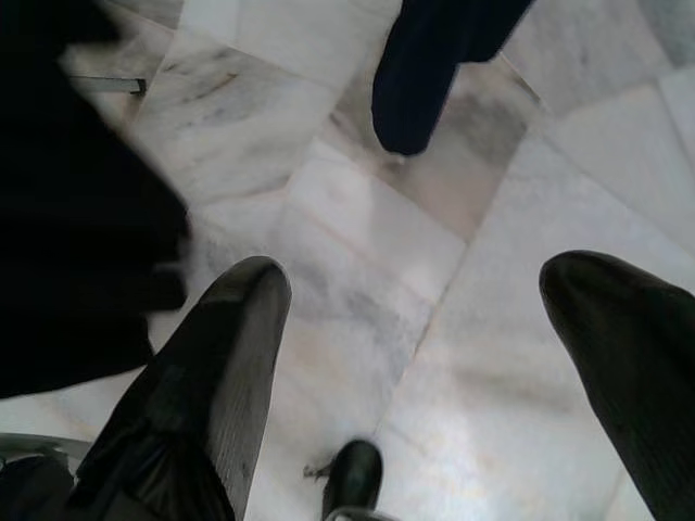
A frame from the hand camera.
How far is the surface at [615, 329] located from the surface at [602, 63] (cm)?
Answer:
84.9cm
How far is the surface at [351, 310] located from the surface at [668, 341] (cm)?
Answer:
59.8cm
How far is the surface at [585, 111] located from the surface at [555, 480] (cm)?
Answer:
57.3cm
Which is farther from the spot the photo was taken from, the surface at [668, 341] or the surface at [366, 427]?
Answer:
the surface at [366, 427]
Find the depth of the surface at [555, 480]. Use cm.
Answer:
59.5cm
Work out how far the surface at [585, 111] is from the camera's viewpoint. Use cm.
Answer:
72.7cm
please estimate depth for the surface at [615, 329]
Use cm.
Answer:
7.6cm
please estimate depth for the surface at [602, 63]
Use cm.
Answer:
75.1cm
